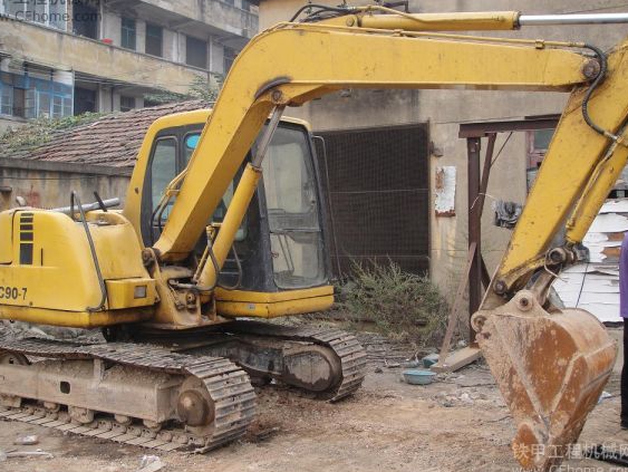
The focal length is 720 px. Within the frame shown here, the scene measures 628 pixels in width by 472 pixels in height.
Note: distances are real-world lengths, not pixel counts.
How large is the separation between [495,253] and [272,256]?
15.4ft

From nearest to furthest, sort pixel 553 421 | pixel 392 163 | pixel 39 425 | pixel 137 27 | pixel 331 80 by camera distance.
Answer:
pixel 553 421
pixel 331 80
pixel 39 425
pixel 392 163
pixel 137 27

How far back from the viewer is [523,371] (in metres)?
4.04

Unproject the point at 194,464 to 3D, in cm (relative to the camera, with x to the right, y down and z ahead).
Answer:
(-84, 161, 505)

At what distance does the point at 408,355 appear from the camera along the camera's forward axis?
901 centimetres

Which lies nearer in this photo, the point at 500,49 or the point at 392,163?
the point at 500,49

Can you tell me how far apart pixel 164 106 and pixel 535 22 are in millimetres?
13774

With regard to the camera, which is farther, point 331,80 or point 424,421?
point 424,421

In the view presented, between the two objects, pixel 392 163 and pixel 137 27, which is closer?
pixel 392 163

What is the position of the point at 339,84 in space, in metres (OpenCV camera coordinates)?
(0.18, -1.08, 5.11)

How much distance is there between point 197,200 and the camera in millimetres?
5870

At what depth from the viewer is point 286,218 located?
21.0 ft

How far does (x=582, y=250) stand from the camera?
4202 mm

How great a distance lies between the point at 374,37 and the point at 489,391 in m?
3.99

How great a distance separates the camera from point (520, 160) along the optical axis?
32.3 ft

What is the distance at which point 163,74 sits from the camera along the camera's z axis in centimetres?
3210

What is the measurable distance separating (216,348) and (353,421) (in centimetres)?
155

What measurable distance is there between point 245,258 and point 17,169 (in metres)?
7.75

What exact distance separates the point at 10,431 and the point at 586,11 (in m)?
8.51

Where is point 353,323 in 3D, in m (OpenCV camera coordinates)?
(0.57, 1.27, 10.43)

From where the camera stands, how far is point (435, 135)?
34.2 feet

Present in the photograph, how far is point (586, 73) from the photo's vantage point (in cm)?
412

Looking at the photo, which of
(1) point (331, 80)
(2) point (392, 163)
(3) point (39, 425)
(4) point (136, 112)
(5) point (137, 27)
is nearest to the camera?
(1) point (331, 80)
